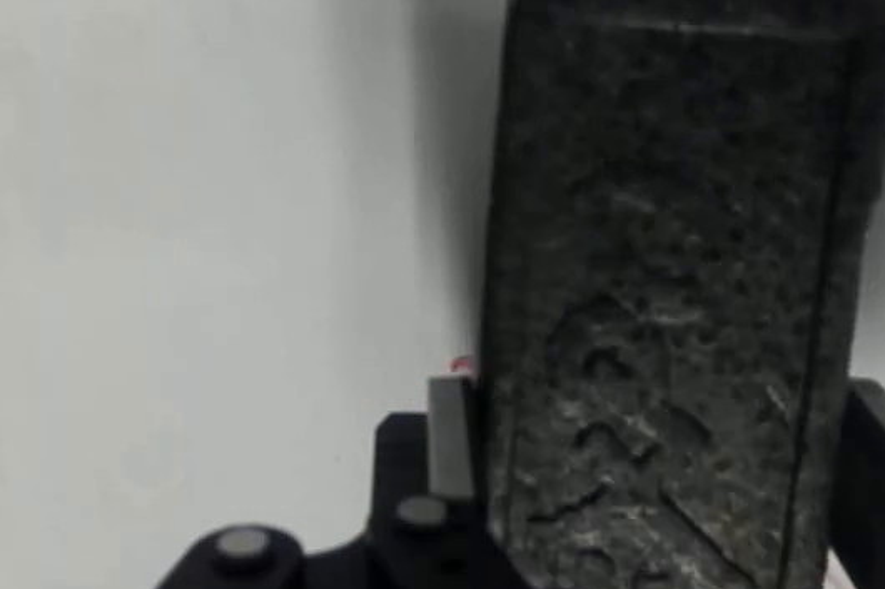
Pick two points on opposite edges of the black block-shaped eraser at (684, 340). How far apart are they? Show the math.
True span: about 4.9 cm
Edges: (480, 318), (848, 359)
Apparent span = sqrt((848 - 480)^2 + (359 - 318)^2) = 370 px
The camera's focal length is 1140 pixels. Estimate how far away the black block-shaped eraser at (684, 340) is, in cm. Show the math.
Distance from the camera = focal length * true span / apparent span = 1140 * 4.9 / 370 = 15.1 cm
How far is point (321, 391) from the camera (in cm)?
20.5
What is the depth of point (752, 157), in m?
0.149
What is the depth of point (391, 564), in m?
0.116
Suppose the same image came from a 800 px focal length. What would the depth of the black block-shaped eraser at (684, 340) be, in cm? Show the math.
Distance from the camera = focal length * true span / apparent span = 800 * 4.9 / 370 = 10.6 cm
